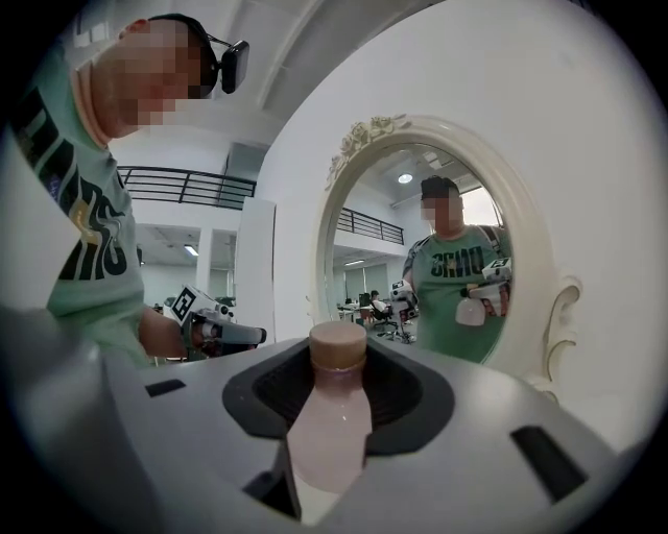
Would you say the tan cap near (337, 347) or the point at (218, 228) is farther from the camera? the point at (218, 228)
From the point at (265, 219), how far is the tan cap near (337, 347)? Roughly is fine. 128 centimetres
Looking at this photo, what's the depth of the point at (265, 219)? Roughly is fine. 117 centimetres
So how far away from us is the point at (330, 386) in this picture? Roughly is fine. 9 centimetres
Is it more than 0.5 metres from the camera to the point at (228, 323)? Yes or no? no
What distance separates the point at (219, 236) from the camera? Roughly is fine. 294 centimetres
